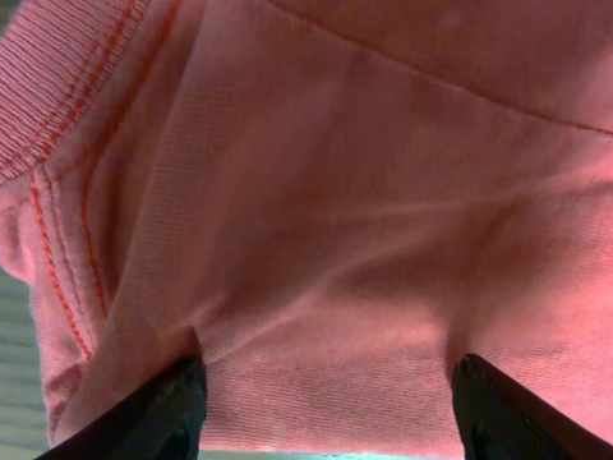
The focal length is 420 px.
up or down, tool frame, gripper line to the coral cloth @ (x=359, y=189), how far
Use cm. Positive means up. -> +4.2
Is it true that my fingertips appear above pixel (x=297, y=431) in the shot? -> yes
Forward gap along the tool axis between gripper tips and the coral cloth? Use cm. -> 1.0
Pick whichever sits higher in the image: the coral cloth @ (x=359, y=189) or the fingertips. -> the coral cloth @ (x=359, y=189)
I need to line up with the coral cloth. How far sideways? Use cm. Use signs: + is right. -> +0.7
